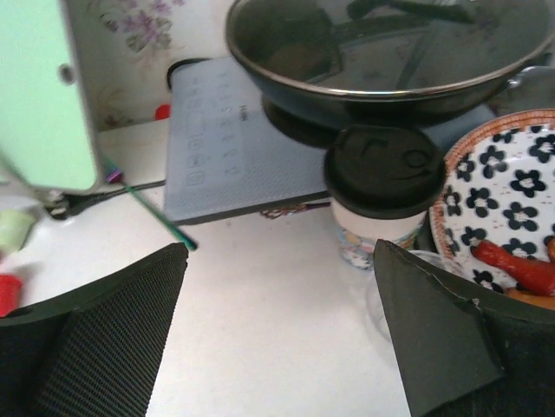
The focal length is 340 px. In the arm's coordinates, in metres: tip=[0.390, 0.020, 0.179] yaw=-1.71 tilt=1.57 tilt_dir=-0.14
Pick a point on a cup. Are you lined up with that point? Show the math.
Cup: pixel (384, 171)
Where the gripper would land if lowered vertically: (303, 363)
Error right in the picture: about 0.071 m
Error up in the picture: about 0.088 m
Picture right, in the arm's axes = (cos(yaw), sin(yaw)) = (cos(-1.71), sin(-1.71)) = (-0.139, -0.990)
Picture up, in the arm's axes = (-sin(yaw), cos(yaw)) = (0.990, -0.139)
Move = error right * picture right + error up * picture up = 0.071 * (-0.139, -0.990) + 0.088 * (0.990, -0.139) = (0.077, -0.083) m
Target = tip + move = (0.390, 0.020) + (0.077, -0.083) = (0.467, -0.063) m
Distance to move = sqrt(0.077^2 + (-0.083)^2) = 0.113 m
Lined up (within 0.02 m)? 0.113 >= 0.02, so no
